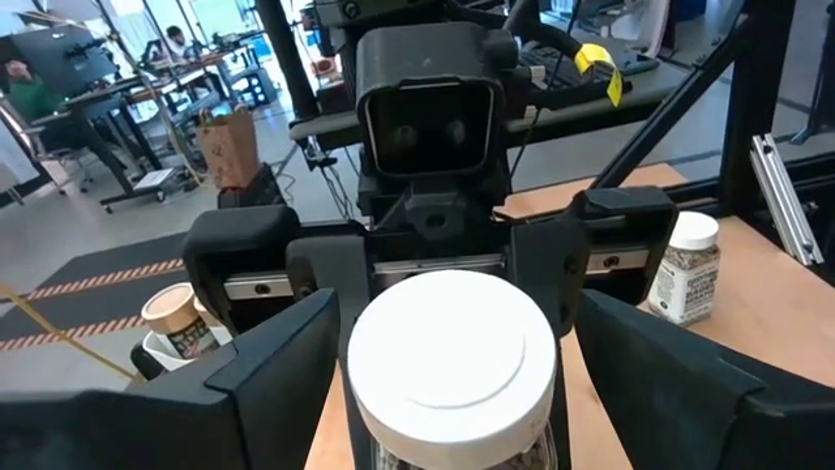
<question>Which side of the white-lidded spice jar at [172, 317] do I put my fingers on to slide it closer to the gripper, right or left, in the camera view?</question>
<answer>Left.</answer>
<question>Turning the camera which way, right or left, would fail to move the white-lidded spice jar toward the centre of the frame?</question>
<answer>Right.</answer>
<question>If this scene were split into depth-ordered layers for compositing, would the layer for the white-lidded spice jar sit above the layer for the lid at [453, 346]?</question>
<answer>No.</answer>
